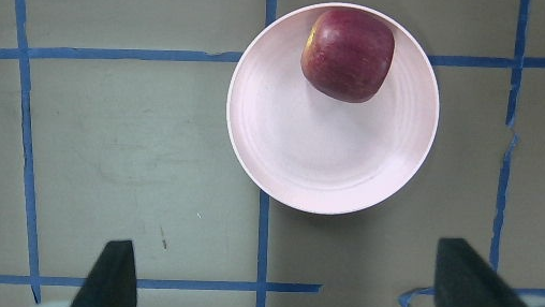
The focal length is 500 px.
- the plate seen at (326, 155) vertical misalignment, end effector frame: 2.1in down
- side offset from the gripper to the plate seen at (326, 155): 2.3in right
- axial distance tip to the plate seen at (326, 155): 13.1in
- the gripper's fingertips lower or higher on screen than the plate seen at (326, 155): lower
